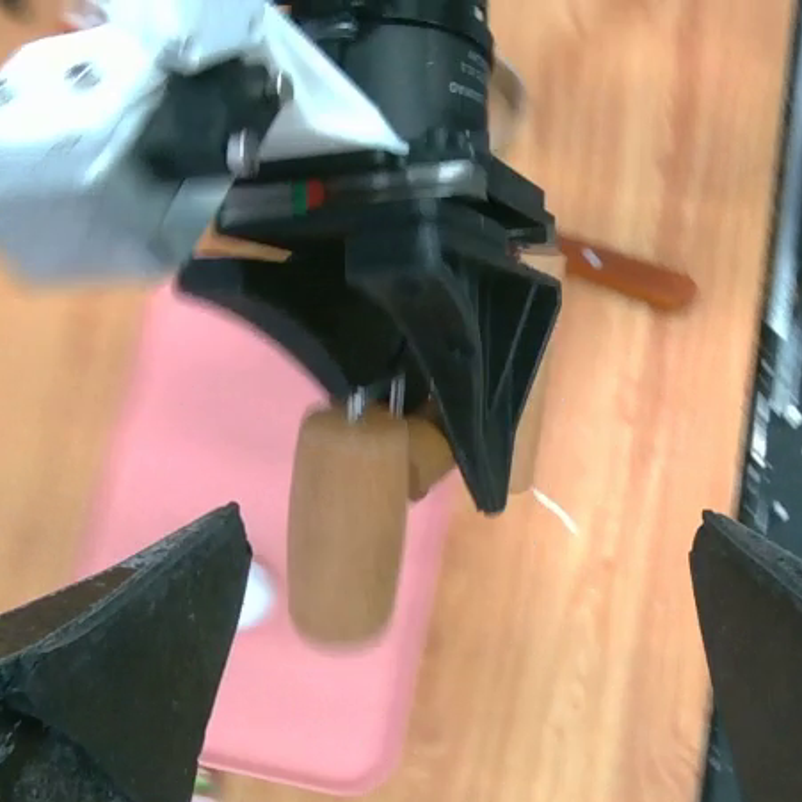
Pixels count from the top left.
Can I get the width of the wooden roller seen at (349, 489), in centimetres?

2.8 centimetres

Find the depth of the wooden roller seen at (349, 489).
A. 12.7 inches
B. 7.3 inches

B

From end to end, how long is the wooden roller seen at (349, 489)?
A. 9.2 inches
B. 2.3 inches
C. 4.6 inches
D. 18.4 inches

B

